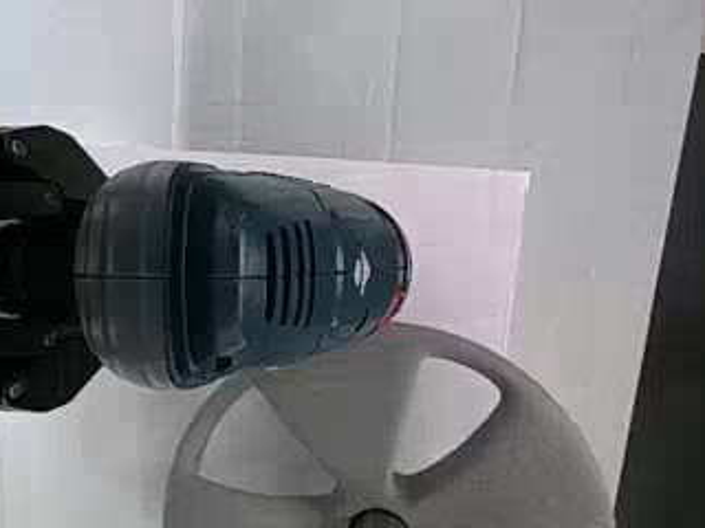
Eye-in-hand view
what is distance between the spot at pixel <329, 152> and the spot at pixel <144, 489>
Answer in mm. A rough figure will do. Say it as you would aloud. Six hundred seventy-seven millimetres.
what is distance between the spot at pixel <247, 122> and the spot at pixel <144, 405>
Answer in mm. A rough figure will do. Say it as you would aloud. Six hundred forty millimetres.
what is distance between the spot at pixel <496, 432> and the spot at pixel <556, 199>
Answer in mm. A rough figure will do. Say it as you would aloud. Seven hundred ninety-nine millimetres.
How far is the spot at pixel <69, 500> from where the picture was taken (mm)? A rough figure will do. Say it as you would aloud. Three hundred sixty-two millimetres.
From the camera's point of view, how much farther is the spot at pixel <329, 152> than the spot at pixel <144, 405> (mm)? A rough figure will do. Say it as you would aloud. Five hundred forty-five millimetres.
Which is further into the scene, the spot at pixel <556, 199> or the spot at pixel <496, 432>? The spot at pixel <556, 199>.
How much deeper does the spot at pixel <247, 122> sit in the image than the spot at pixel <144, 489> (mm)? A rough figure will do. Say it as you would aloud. Five hundred ten millimetres.
